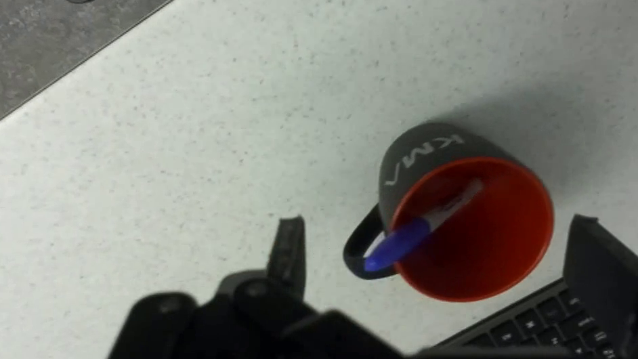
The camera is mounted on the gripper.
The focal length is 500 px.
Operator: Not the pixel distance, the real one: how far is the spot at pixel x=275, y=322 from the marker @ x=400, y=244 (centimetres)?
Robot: About 15.6 cm apart.
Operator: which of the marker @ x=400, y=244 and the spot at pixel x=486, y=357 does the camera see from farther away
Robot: That's the marker @ x=400, y=244.
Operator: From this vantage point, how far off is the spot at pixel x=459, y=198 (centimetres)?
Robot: I'd estimate 30.3 cm.
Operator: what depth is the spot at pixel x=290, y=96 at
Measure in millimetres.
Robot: It's 318 mm away.
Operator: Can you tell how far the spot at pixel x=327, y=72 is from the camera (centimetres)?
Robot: Looks like 31.3 cm.
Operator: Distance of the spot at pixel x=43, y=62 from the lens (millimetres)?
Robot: That's 1232 mm.
